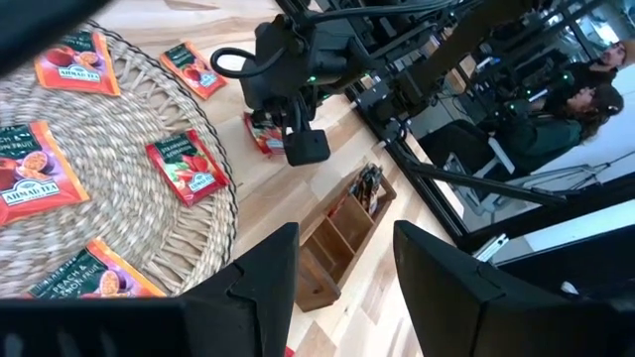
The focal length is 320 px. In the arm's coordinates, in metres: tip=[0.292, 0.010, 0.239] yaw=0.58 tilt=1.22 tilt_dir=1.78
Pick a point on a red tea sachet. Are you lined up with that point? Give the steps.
Red tea sachet: pixel (182, 158)
Going straight down, the gripper lands at: (112, 355)
Error right in the picture ~ -0.009 m (measured in the arm's xy plane; from this camera angle, the point appears right of the landing spot)
Error up in the picture ~ 0.187 m
Picture right, in the arm's axes = (cos(yaw), sin(yaw)) = (cos(0.58), sin(0.58)) = (0.836, 0.548)
Picture up, in the arm's axes = (-sin(yaw), cos(yaw)) = (-0.548, 0.836)
Move = error right * picture right + error up * picture up = -0.009 * (0.836, 0.548) + 0.187 * (-0.548, 0.836) = (-0.110, 0.151) m
New position = tip + move = (0.292, 0.010) + (-0.110, 0.151) = (0.182, 0.161) m
Distance to move = sqrt((-0.110)**2 + 0.151**2) = 0.187 m
Lined up (within 0.02 m)? 0.187 >= 0.02, so no
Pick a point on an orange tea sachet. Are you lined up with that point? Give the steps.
Orange tea sachet: pixel (73, 64)
Going straight down, the gripper lands at: (112, 355)
Error right in the picture ~ -0.133 m
Error up in the picture ~ 0.228 m
Picture right, in the arm's axes = (cos(yaw), sin(yaw)) = (cos(0.58), sin(0.58)) = (0.836, 0.548)
Picture up, in the arm's axes = (-sin(yaw), cos(yaw)) = (-0.548, 0.836)
Move = error right * picture right + error up * picture up = -0.133 * (0.836, 0.548) + 0.228 * (-0.548, 0.836) = (-0.236, 0.118) m
New position = tip + move = (0.292, 0.010) + (-0.236, 0.118) = (0.056, 0.128) m
Distance to move = sqrt((-0.236)**2 + 0.118**2) = 0.264 m
Lined up (within 0.02 m)? 0.264 >= 0.02, so no
